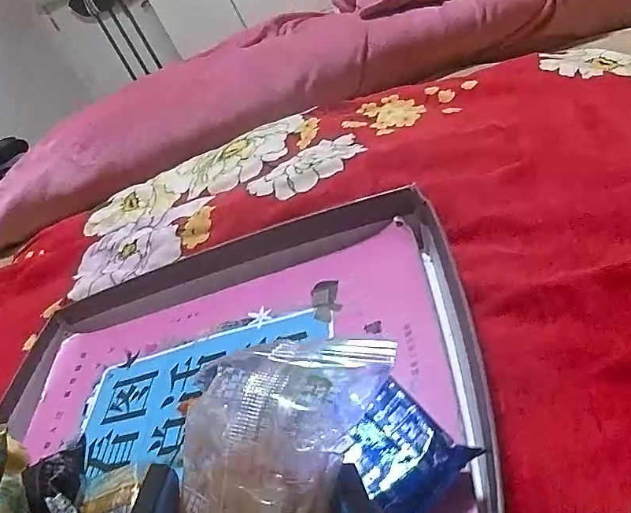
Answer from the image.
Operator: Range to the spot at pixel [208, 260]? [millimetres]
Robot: Around 336 millimetres.
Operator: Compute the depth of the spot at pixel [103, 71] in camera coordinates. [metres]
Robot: Roughly 3.100 metres.
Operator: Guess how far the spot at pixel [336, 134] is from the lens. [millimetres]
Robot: It's 465 millimetres away.
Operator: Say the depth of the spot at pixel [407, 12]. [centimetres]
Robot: 61.4 centimetres from the camera.
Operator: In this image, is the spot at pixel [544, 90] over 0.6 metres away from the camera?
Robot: no
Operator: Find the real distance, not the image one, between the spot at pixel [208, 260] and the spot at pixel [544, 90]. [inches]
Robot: It comes to 13.0 inches.
